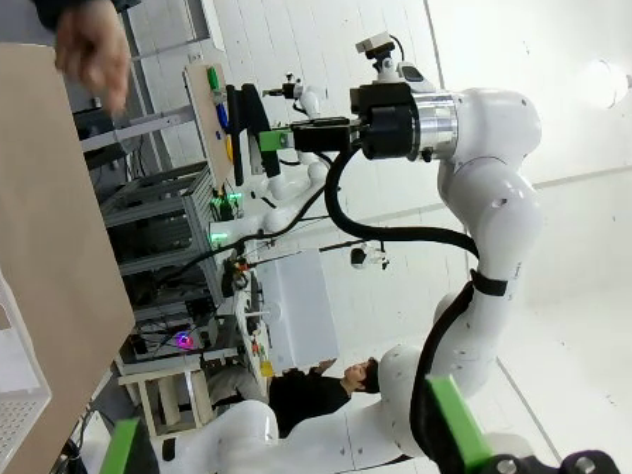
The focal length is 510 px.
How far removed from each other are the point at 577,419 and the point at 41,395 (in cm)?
294.0

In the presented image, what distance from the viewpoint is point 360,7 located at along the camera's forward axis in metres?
3.395

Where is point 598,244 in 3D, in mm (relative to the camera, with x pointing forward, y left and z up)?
(3847, -2369, -39)

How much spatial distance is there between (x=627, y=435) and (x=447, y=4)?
301.1 cm

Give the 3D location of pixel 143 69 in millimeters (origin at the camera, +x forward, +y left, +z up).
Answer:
(3426, 1226, 1222)

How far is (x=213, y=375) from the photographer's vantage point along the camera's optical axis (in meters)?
2.858

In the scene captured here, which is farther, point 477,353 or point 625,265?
point 625,265

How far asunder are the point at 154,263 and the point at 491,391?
2.258 metres

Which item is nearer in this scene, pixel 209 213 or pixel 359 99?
pixel 359 99

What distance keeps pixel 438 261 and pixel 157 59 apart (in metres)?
2.612

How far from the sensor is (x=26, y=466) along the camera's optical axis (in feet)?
1.751

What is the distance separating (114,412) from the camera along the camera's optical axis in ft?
8.228

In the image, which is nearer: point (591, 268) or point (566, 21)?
point (566, 21)

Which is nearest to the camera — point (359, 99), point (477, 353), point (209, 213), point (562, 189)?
point (359, 99)

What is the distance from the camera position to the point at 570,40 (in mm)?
3377

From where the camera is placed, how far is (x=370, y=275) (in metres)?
4.024

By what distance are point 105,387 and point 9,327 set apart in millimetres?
2206

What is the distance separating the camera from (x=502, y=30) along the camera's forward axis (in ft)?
11.113

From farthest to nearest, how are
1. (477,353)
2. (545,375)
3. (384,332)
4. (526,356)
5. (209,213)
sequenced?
(384,332)
(526,356)
(545,375)
(209,213)
(477,353)

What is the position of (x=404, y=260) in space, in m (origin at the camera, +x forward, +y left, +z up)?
(3.983, -0.694, -0.178)

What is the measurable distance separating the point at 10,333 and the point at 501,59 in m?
3.695

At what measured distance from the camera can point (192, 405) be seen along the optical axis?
107.45 inches

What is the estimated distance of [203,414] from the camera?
2.709 metres
